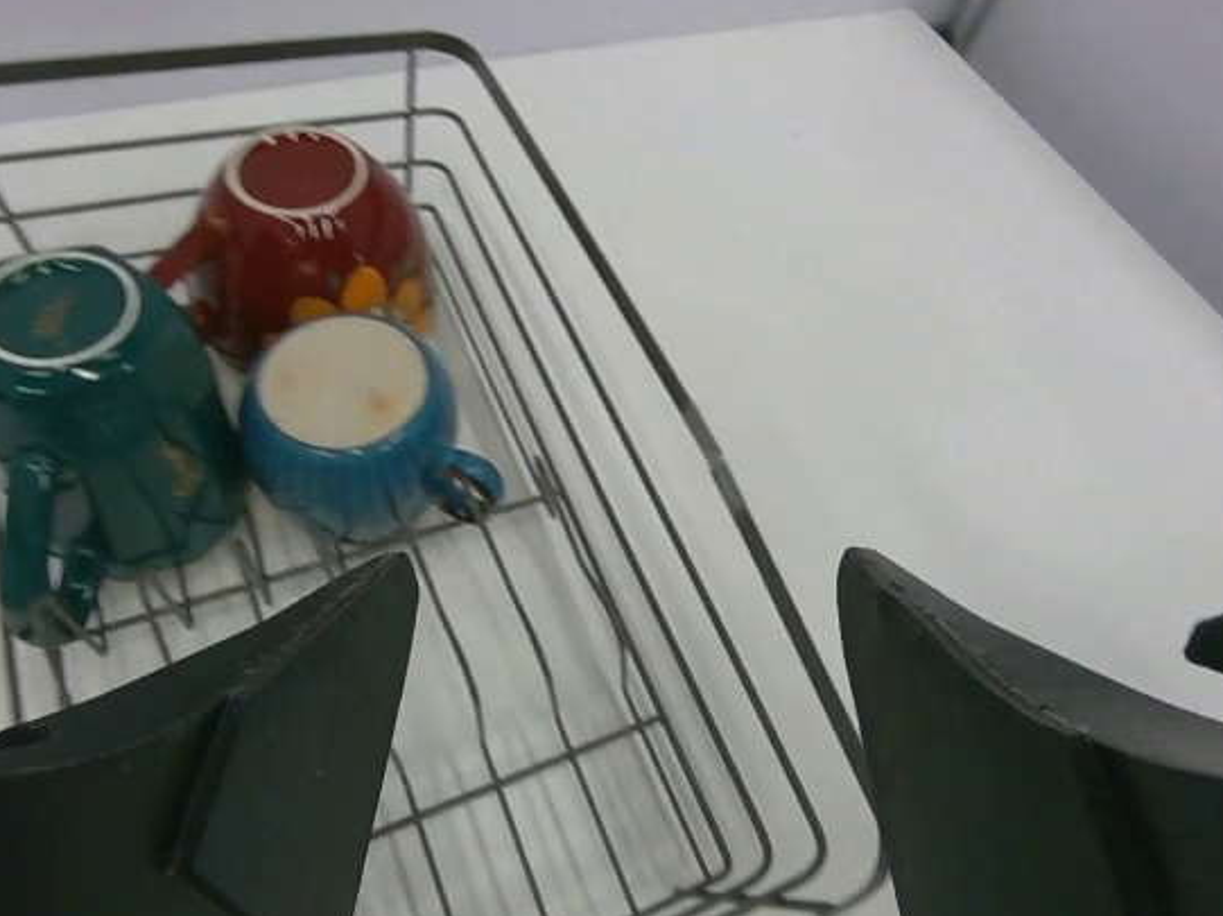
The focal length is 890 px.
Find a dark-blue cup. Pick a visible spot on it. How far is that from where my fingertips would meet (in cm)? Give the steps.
Where the fingertips would meet: at (623, 574), depth ~ 14.9 cm
Dark-blue cup: at (347, 415), depth ~ 32.7 cm
Forward = object depth - fingertip depth = 32.7 - 14.9 = 17.8 cm
Right of the fingertips ~ -10.1 cm
Down from the fingertips ~ -3.6 cm
Straight-line distance = sqrt(forward**2 + right**2 + down**2) = sqrt(17.8**2 + (-10.1)**2 + (-3.6)**2) = 20.8 cm
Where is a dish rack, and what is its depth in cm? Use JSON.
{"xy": [622, 785], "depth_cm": 35.7}
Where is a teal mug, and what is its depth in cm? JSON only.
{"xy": [87, 390], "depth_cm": 26.6}
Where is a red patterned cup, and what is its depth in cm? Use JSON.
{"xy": [306, 231], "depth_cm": 35.5}
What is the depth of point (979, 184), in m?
0.627
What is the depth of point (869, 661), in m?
0.129
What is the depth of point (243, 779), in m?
0.085
